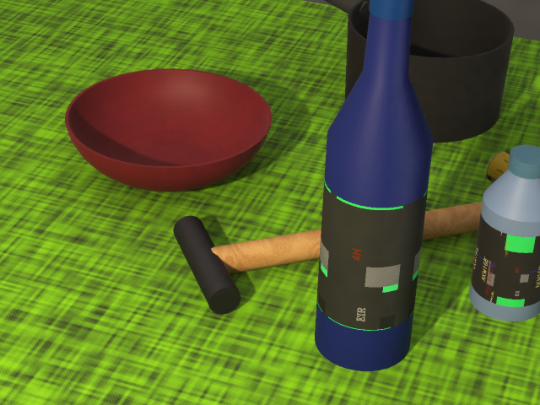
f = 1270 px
distant one of the hammer at (x=281, y=251), the bottle at (x=374, y=204): The hammer
the surface at (x=391, y=247) depth: 0.915 metres
depth of the surface at (x=499, y=232): 0.995 metres
camera-to-pot at (x=445, y=83) distance: 1.241 metres
the bowl at (x=168, y=127) depth estimate: 1.270 metres
